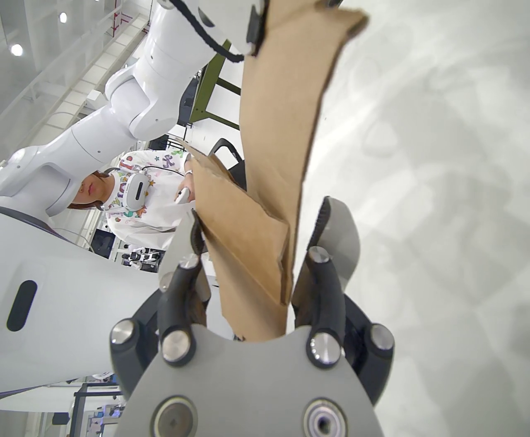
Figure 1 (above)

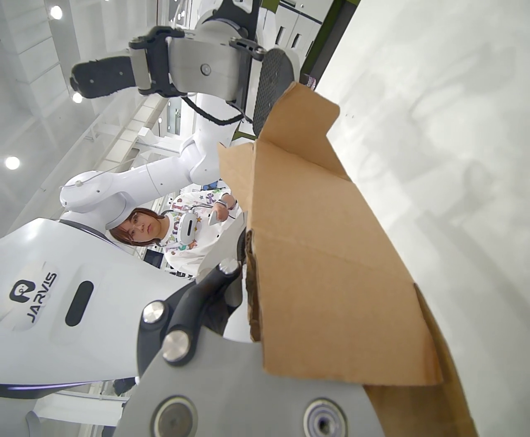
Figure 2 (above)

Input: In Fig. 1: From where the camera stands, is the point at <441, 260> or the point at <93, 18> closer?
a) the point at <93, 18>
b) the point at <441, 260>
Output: b) the point at <441, 260>
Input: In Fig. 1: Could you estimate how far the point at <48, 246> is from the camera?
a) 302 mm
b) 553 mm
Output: a) 302 mm
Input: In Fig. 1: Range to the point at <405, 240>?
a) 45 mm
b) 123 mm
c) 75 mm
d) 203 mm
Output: d) 203 mm
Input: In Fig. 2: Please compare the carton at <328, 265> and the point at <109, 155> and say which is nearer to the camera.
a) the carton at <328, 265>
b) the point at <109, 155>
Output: a) the carton at <328, 265>
